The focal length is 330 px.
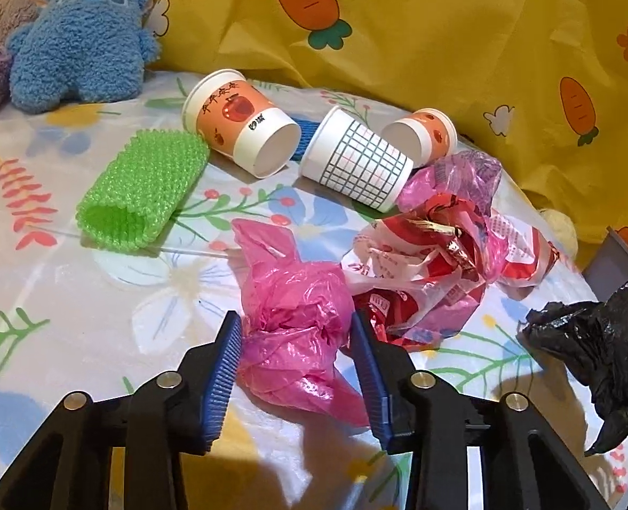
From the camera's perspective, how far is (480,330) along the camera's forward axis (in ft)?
0.665

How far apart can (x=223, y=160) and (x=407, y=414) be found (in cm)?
24.3

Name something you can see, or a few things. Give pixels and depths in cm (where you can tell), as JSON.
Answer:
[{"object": "green mesh sleeve", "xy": [141, 189]}, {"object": "flowered tablecloth", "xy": [34, 327], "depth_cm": 10.9}, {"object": "crumpled pink plastic bag", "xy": [295, 311], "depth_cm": 11.0}, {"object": "purple bag", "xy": [461, 173], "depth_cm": 22.2}, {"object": "red-and-white wrapper", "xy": [434, 274], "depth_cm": 14.8}]

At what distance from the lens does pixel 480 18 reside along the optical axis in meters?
0.307

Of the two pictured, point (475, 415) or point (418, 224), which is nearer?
point (475, 415)

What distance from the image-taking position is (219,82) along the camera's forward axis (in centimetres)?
22.3

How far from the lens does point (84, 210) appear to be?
0.452 ft

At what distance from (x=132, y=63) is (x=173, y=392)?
0.355 m

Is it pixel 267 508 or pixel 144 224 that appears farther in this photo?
pixel 144 224

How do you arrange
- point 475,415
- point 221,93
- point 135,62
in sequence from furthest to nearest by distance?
point 135,62 → point 221,93 → point 475,415

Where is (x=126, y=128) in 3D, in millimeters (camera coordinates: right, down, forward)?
(-173, -117, 249)

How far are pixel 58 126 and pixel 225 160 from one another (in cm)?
17.7

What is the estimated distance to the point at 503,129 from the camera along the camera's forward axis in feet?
1.434

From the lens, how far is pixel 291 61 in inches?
16.89

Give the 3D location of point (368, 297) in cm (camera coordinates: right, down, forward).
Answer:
(2.6, 2.0, 15.5)

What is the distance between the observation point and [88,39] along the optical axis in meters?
0.223

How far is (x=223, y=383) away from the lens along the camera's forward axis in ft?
0.283

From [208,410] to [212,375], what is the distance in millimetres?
11
